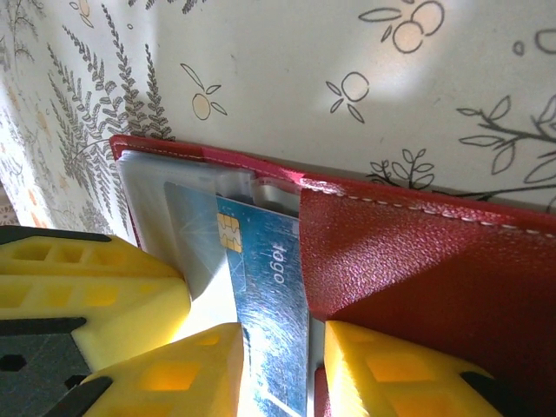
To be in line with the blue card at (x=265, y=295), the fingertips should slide 0.2 in left.
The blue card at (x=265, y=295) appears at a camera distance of 3.9 in.
